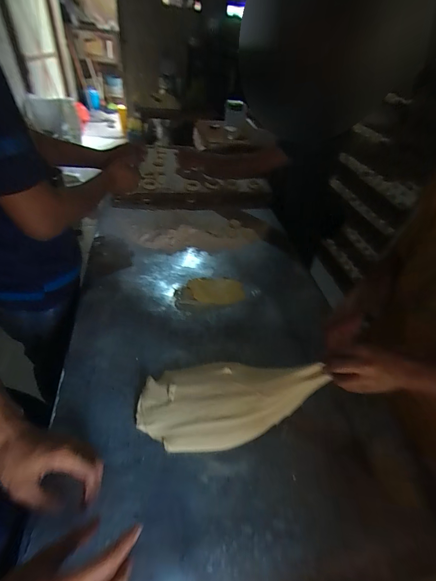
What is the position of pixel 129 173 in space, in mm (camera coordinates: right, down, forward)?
(-267, -355, 854)

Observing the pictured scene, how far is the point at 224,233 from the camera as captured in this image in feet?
3.039

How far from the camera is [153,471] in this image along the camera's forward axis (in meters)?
0.440

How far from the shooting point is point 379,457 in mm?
495

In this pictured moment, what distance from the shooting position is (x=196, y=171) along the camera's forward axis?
115.7 cm

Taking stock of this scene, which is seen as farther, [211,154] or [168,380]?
[211,154]

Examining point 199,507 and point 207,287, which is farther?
point 207,287

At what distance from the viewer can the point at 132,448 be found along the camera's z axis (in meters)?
0.462

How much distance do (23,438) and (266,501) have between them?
35.1 cm

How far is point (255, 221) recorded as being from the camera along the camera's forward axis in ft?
3.485

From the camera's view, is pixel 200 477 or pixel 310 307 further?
pixel 310 307

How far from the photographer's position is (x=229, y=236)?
915 millimetres

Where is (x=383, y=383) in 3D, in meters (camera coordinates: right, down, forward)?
(0.271, 0.152, 0.462)

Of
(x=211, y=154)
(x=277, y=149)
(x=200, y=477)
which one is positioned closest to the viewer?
(x=200, y=477)

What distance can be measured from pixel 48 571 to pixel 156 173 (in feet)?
3.740

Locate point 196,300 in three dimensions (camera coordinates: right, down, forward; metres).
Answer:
(-0.052, 0.025, 0.699)

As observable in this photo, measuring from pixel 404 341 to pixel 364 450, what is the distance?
0.742 ft

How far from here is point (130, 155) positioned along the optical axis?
824 millimetres

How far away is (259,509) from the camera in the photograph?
0.416 metres

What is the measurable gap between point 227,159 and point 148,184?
316mm

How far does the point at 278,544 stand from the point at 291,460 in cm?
11.8

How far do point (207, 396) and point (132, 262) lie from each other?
45.8 cm

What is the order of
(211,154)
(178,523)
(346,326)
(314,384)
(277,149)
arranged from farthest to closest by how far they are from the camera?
(211,154)
(277,149)
(346,326)
(314,384)
(178,523)
